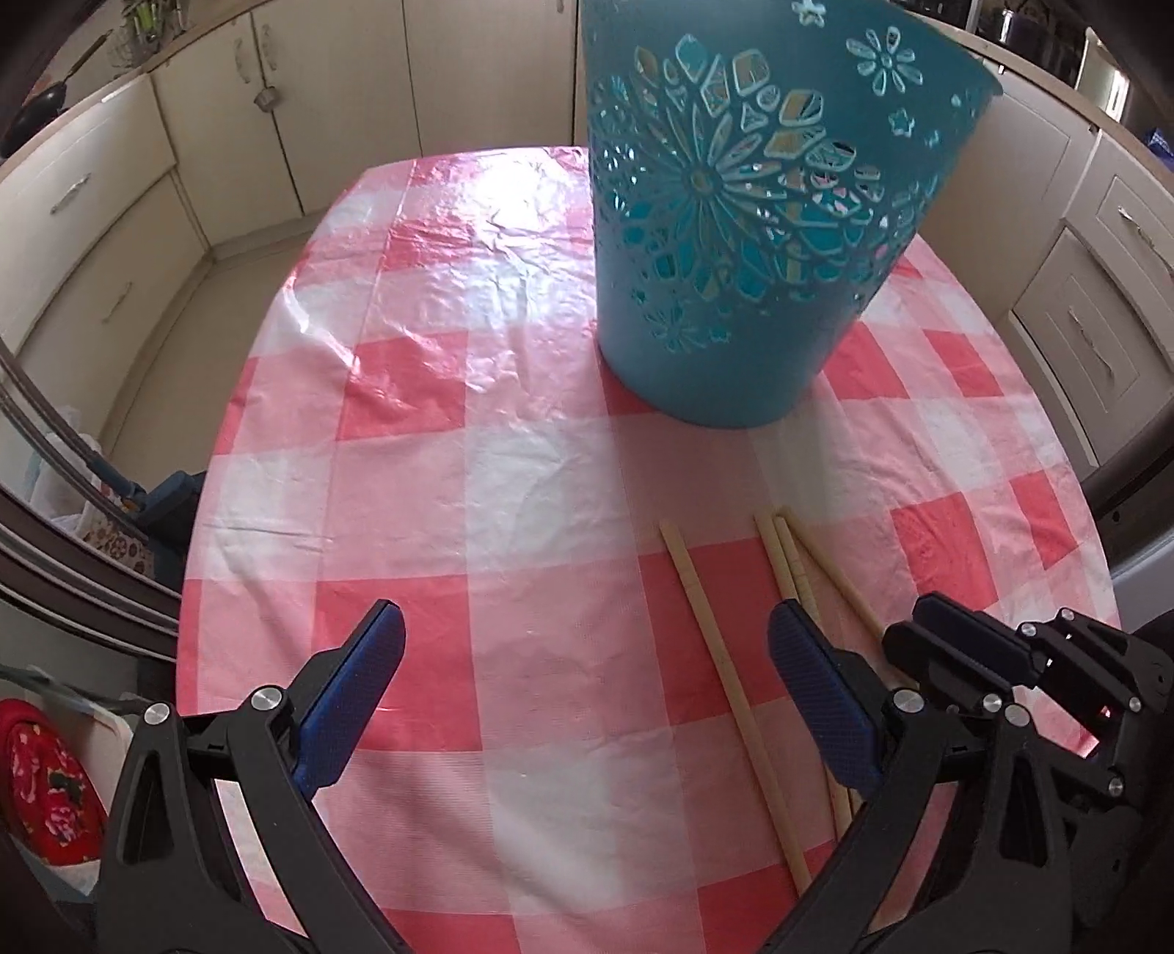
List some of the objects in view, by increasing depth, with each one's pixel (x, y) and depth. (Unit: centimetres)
- wooden chopstick: [841, 803], 10.0 cm
- wooden chopstick: [853, 597], 13.8 cm

